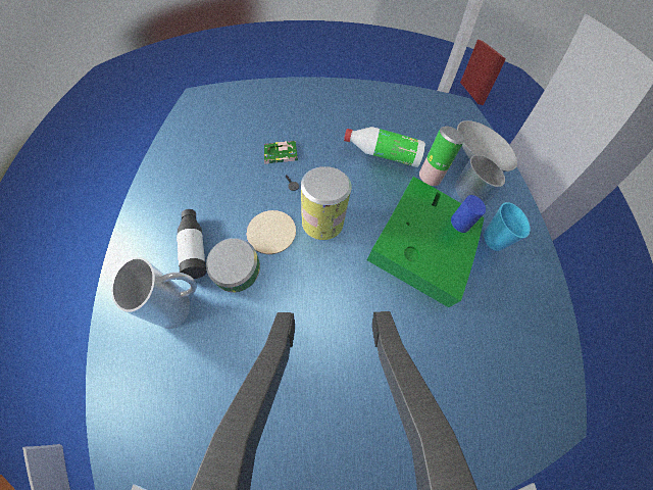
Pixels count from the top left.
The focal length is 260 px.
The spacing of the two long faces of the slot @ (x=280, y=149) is 3.0 centimetres.
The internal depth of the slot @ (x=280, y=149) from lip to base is 0.5 centimetres.
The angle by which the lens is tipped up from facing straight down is 28 deg.
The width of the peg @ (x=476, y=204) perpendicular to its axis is 4.1 centimetres.
